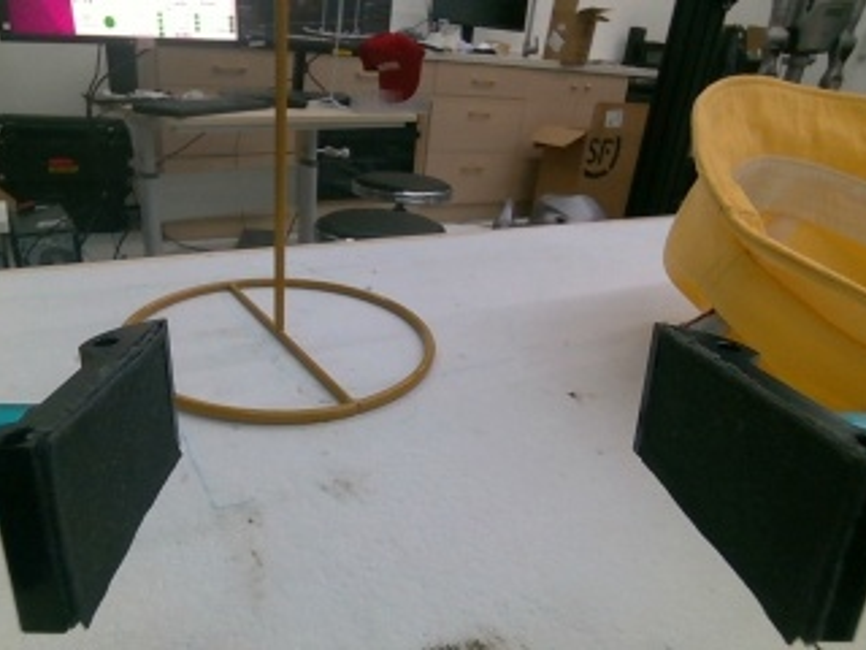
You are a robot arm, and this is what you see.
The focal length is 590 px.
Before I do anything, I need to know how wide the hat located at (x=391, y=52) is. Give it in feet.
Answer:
The hat located at (x=391, y=52): about 0.5 feet.
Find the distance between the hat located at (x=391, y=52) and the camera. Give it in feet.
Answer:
It's about 5.6 feet away.
